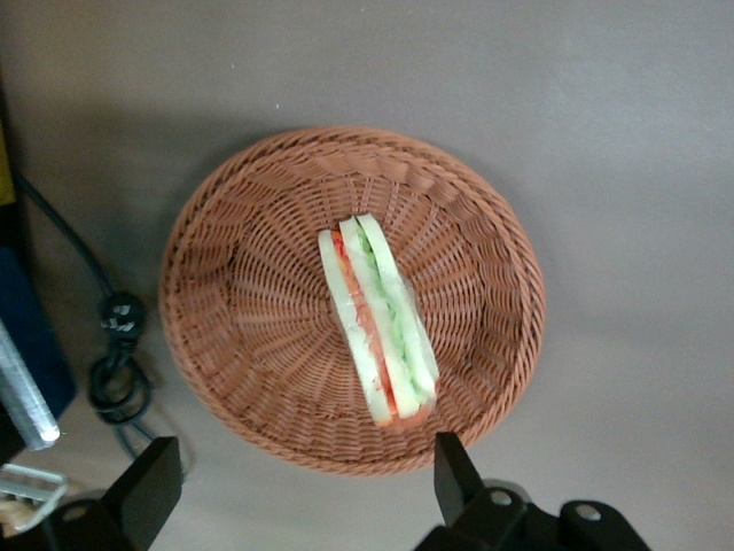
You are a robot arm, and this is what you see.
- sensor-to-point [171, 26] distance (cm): 32
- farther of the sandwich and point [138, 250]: point [138, 250]
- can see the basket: Yes
